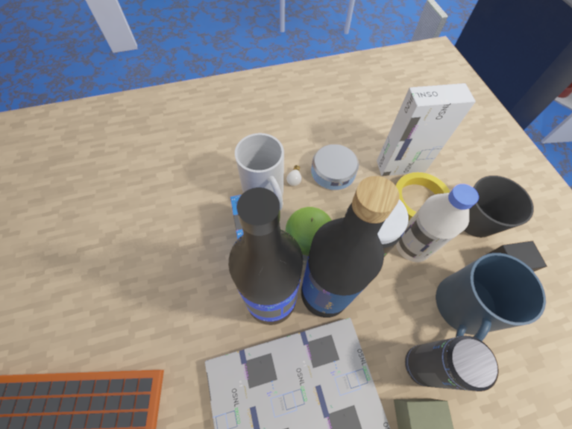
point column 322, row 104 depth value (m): 0.67
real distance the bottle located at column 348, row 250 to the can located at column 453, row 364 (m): 0.18
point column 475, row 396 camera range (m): 0.42
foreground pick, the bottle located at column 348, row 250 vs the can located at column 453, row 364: bottle
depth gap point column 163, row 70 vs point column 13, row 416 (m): 1.26
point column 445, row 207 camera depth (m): 0.39
